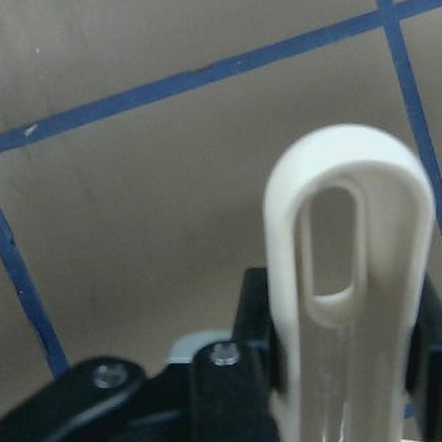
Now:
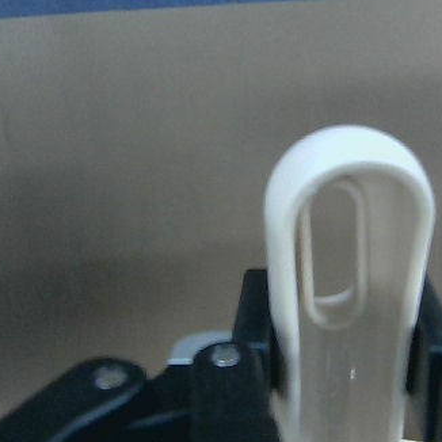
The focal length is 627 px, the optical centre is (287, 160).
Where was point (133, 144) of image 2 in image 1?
[169, 185]
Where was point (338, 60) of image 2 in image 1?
[282, 101]
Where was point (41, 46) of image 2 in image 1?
[98, 140]
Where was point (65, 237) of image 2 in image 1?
[141, 254]
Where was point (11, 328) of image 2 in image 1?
[121, 321]
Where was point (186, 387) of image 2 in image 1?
on the gripper
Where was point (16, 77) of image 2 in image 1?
[88, 163]
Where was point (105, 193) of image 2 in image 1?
[159, 220]
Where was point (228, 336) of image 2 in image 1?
on the gripper
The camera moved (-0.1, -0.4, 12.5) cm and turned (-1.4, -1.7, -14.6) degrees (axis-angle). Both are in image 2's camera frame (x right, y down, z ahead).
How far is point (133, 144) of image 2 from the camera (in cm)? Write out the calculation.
In image 1: (169, 185)
Lens distortion: small
Without the rotation = (169, 185) rotated by (1.4, 1.7, 14.6) degrees = (187, 142)
Parallax in x = 187 - 133 = 54 px
Pixels from centre = 187 - 287 = -100 px
Depth = (focal length * move right - pixels from centre * move ahead) / parallax = (627 * (-0.1) - (-100) * 12.5) / 54 = (-62.7 - (-1250)) / 54 = 1187.3 / 54 = 22.0 cm
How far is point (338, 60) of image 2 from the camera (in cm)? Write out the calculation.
In image 1: (282, 101)
Lens distortion: small
Without the rotation = (282, 101) rotated by (1.4, 1.7, 14.6) degrees = (317, 89)
Parallax in y = 89 - 60 = 29 px
Pixels from centre = 89 - 160 = -71 px
Depth = (focal length * move down - pixels from centre * move ahead) / parallax = (627 * (-0.4) - (-71) * 12.5) / 29 = (-250.8 - (-887.5)) / 29 = 636.7 / 29 = 22.0 cm
